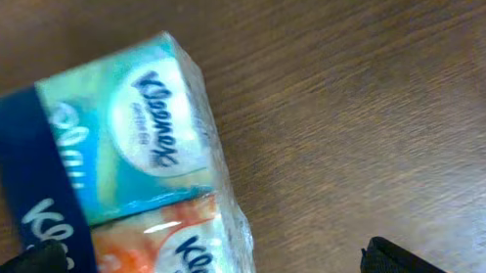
**Question:** hmm, the multicolour tissue pack... left of my hand or right?
**Answer:** Left.

**Question:** Is the gripper going to be short of the multicolour tissue pack even after moving 0.3 inches in the direction it points?
**Answer:** Yes.

**Question:** Vertically, in the gripper's view, how far is the multicolour tissue pack from the jaws' center line? (in inches)
**Answer:** Up by 1.2 inches.

